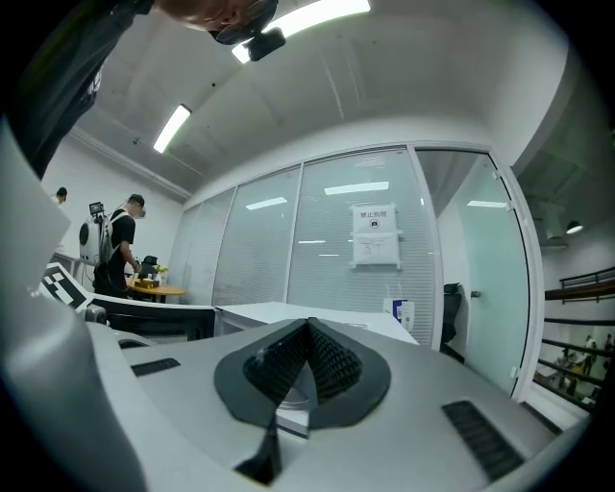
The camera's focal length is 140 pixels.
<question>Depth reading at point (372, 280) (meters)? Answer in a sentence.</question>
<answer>The z-distance from the camera to point (372, 280) is 0.92 m.</answer>
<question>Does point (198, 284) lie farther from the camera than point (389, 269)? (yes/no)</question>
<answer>Yes.</answer>
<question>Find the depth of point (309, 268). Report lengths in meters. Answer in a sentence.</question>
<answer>Point (309, 268) lies at roughly 1.14 m from the camera.</answer>
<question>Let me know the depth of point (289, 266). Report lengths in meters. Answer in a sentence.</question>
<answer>In camera coordinates, point (289, 266) has a depth of 1.21 m.</answer>
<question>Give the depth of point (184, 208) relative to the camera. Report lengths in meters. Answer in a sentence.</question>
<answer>Along the camera's viewing axis, point (184, 208) is 2.81 m out.</answer>
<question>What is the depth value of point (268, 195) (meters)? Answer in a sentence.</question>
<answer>Point (268, 195) is at a depth of 1.58 m.</answer>
